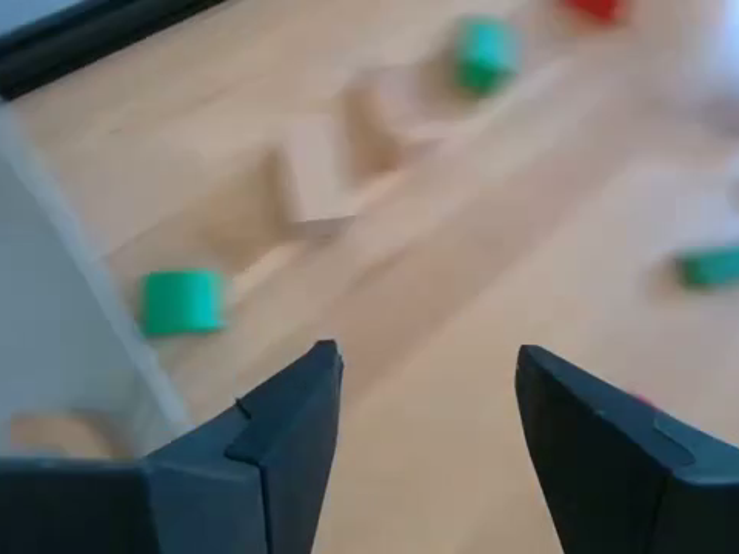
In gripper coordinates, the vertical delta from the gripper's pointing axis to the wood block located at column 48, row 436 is 8cm down.
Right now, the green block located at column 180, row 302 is 18cm from the gripper tips.
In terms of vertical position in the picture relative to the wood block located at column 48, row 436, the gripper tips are further up.
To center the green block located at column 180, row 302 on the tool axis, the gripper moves 11cm left and 4cm down.
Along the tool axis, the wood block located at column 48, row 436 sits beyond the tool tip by 8cm.
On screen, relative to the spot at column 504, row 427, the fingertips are higher.
